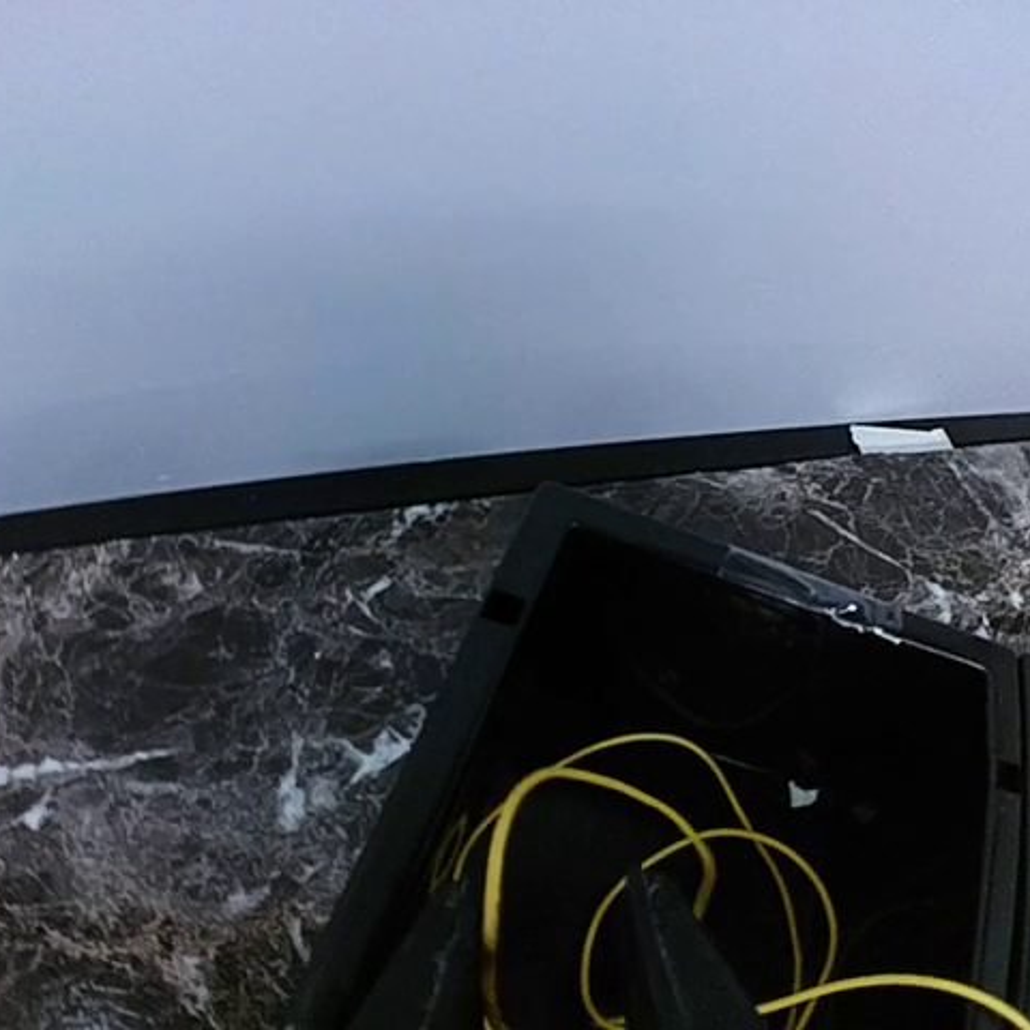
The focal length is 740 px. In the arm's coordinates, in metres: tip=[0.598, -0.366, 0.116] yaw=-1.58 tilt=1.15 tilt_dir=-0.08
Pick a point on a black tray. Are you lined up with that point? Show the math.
Black tray: at (621, 623)
Spot straight below the gripper: (498, 974)
Offset right in the image ≈ 0.022 m
Offset up in the image ≈ 0.072 m
Image right, in the arm's axes = (cos(yaw), sin(yaw)) = (cos(-1.58), sin(-1.58)) = (-0.009, -1.000)
Image up, in the arm's axes = (-sin(yaw), cos(yaw)) = (1.000, -0.009)
Move = offset right × image right + offset up × image up = 0.022 × (-0.009, -1.000) + 0.072 × (1.000, -0.009) = (0.072, -0.023) m
Goal = tip + move = (0.598, -0.366) + (0.072, -0.023) = (0.670, -0.389) m
Length of the move = √(0.072² + (-0.023)²) = 0.076 m
Lined up (within 0.02 m)? 0.076 ≥ 0.02, so no
